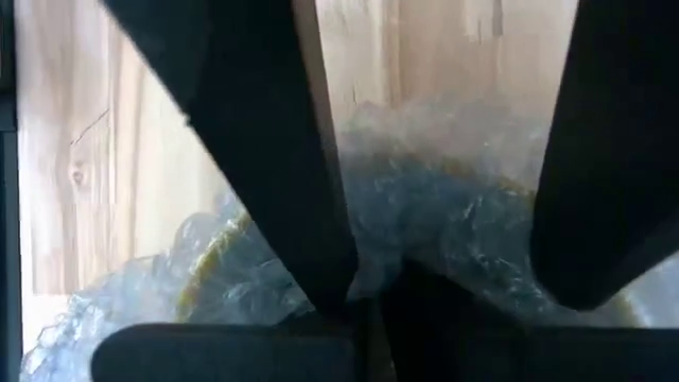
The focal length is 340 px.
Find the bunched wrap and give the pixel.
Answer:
[425, 159]

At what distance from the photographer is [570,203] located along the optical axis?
54mm

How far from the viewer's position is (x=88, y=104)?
0.529 ft

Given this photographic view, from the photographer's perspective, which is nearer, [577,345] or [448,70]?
[577,345]

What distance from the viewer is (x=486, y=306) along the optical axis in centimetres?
6.5

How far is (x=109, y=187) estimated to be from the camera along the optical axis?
16.2 centimetres

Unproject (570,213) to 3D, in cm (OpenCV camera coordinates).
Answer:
(3.7, 0.3, 5.5)

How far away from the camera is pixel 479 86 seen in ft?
0.494

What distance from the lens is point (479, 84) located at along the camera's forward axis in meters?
0.151

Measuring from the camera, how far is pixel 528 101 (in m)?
0.150

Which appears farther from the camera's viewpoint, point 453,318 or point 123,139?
point 123,139

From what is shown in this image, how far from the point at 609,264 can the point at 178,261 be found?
16.2cm

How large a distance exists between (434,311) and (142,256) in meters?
0.149

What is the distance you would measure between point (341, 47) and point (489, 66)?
66mm

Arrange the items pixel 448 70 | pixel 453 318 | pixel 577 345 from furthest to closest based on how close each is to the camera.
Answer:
pixel 448 70
pixel 453 318
pixel 577 345

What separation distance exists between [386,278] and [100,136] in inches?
6.04

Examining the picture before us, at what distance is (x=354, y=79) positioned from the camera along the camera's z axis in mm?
154

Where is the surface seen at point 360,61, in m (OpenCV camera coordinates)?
(0.009, -0.059, 0.153)
